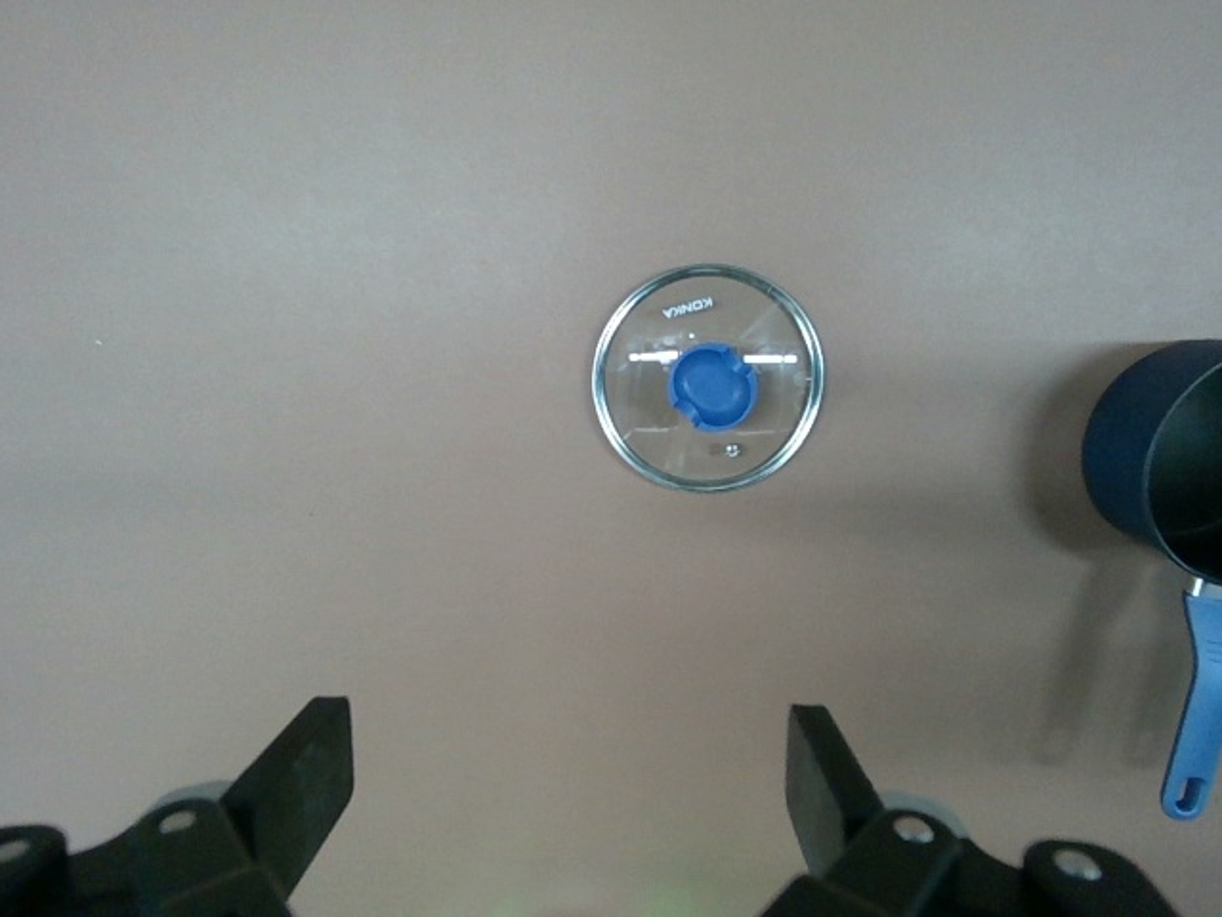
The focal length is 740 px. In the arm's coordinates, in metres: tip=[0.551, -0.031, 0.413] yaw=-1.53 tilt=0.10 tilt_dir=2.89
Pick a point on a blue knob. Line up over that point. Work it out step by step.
Blue knob: at (715, 386)
Spot straight below the gripper: (619, 448)
Gap right in the picture ≈ 0.067 m
Gap up in the picture ≈ 0.051 m
Picture right, in the arm's axes = (cos(yaw), sin(yaw)) = (cos(-1.53), sin(-1.53)) = (0.041, -0.999)
Picture up, in the arm's axes = (-sin(yaw), cos(yaw)) = (0.999, 0.041)
Move = gap right × picture right + gap up × picture up = 0.067 × (0.041, -0.999) + 0.051 × (0.999, 0.041) = (0.054, -0.065) m
New position = tip + move = (0.551, -0.031) + (0.054, -0.065) = (0.605, -0.096) m
Length of the move = √(0.054² + (-0.065)²) = 0.085 m
Already lined up (within 0.02 m)? 0.085 ≥ 0.02, so no
